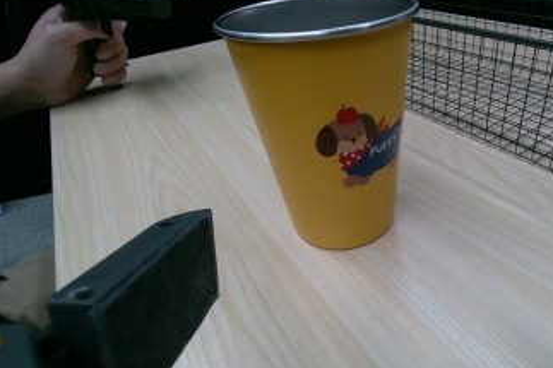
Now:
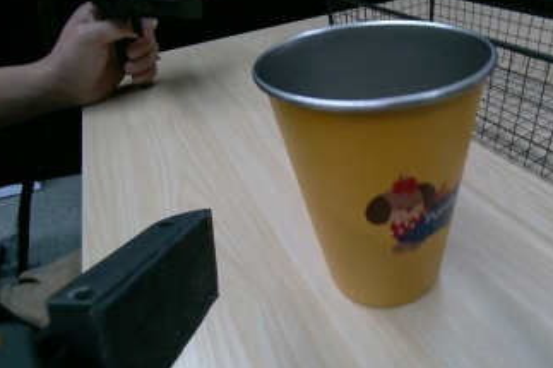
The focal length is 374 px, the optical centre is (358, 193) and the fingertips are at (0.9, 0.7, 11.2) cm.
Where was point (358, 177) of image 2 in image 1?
[306, 108]
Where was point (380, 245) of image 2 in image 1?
[332, 179]
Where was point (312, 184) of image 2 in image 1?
[268, 122]
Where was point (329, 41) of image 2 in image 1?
[283, 9]
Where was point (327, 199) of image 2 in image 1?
[282, 135]
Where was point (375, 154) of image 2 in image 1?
[319, 84]
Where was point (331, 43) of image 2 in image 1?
[285, 11]
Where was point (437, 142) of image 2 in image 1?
[372, 74]
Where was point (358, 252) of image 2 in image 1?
[313, 189]
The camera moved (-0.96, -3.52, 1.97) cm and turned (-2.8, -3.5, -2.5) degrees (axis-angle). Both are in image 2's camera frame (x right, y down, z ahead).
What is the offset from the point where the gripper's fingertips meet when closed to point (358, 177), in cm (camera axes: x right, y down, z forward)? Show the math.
In image 1: (306, 108)
Lens distortion: small
With the camera's turn undone = (306, 108) rotated by (2.8, 3.5, 2.5) degrees = (333, 87)
Shift in y = 87 - 177 = -90 px
Pixels from centre = 87 - 193 = -106 px
Depth = (focal length * move down - pixels from centre * move ahead) / shift = (374 * (-3.52) - (-106) * 1.97) / (-90) = (-1316.48 - (-208.82)) / (-90) = -1107.66 / (-90) = 12.3 cm
Right of the camera = (x - centre x) * depth / focal length = (358 - 358) * 12.3 / 374 = 0.0 cm
Down from the camera = (y - centre y) * depth / focal length = (177 - 193) * 12.3 / 374 = -0.5 cm
From the fingertips = (right, down, depth) - fingertips = (0.0, -0.5, 12.3) - (0.9, 0.7, 11.2) = (-0.9, -1.2, 1.1) cm
Between the fingers? maybe
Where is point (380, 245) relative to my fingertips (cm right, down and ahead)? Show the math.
In image 1: (332, 179)
Lens distortion: small
With the camera's turn undone = (332, 179) rotated by (2.8, 3.5, 2.5) degrees = (356, 160)
Shift in y = 160 - 245 = -85 px
Pixels from centre = 160 - 193 = -33 px
Depth = (focal length * move down - pixels from centre * move ahead) / shift = (374 * (-3.52) - (-33) * 1.97) / (-85) = (-1316.48 - (-65.01)) / (-85) = -1251.47 / (-85) = 14.7 cm
Right of the camera = (x - centre x) * depth / focal length = (380 - 358) * 14.7 / 374 = 0.9 cm
Down from the camera = (y - centre y) * depth / focal length = (245 - 193) * 14.7 / 374 = 2.0 cm
From the fingertips = (right, down, depth) - fingertips = (0.9, 2.0, 14.7) - (0.9, 0.7, 11.2) = (0.0, 1.3, 3.5) cm
Between the fingers? no
